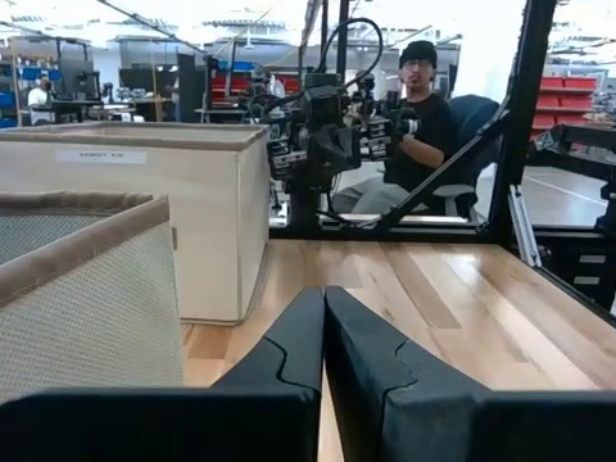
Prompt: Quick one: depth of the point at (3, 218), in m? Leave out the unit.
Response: 0.199

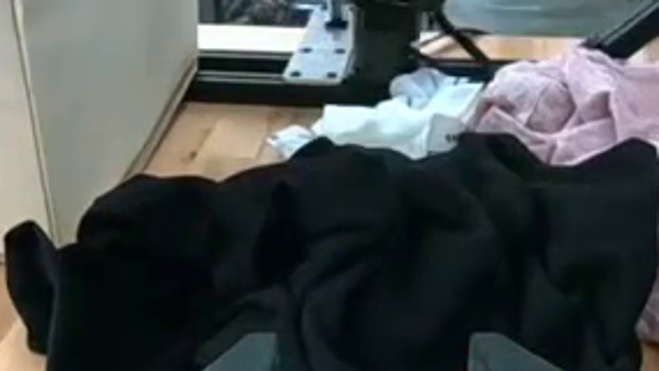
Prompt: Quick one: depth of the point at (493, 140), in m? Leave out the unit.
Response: 0.433

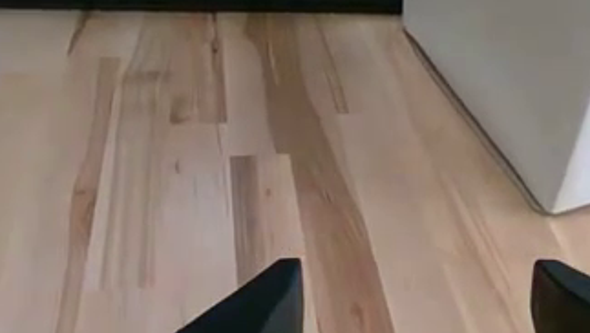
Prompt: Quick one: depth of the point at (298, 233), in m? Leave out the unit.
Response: 0.395

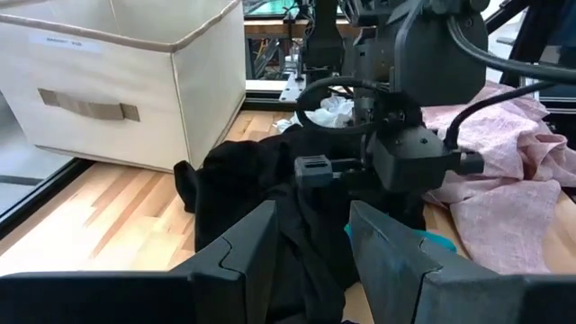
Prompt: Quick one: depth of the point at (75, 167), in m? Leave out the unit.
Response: 0.479

